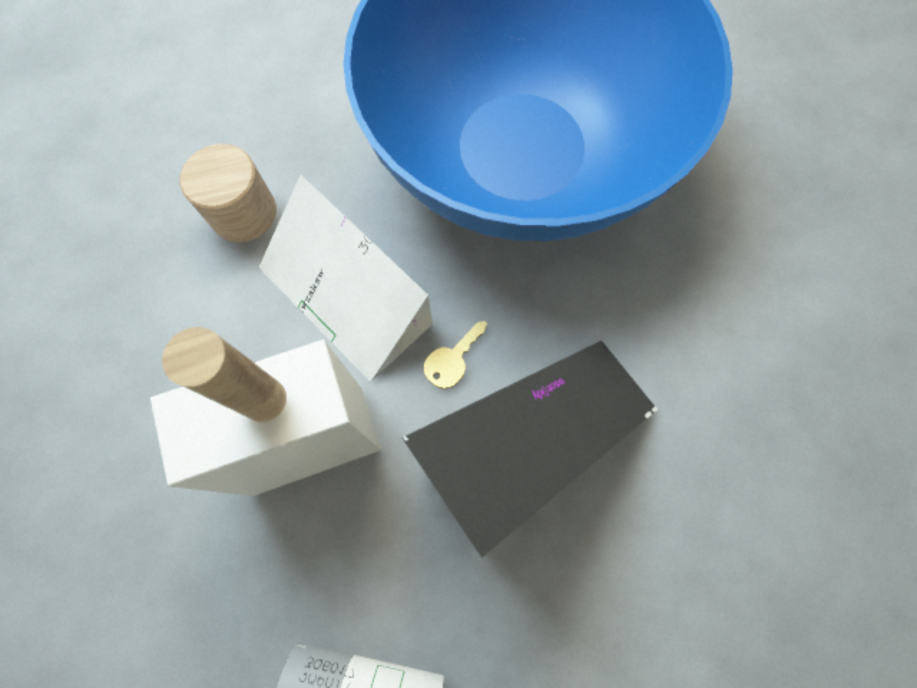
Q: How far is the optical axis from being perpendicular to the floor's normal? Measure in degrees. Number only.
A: 73
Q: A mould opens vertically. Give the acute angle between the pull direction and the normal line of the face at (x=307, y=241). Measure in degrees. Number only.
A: 42
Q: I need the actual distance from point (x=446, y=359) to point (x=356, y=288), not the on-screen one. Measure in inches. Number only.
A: 2.2
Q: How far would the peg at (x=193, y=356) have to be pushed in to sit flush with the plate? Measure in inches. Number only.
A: 2.1
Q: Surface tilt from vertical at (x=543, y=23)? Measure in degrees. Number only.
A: 40
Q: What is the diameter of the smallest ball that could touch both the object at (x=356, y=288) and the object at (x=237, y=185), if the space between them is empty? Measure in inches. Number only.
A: 0.5
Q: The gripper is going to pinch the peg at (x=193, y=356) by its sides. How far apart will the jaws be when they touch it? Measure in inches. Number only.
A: 0.6
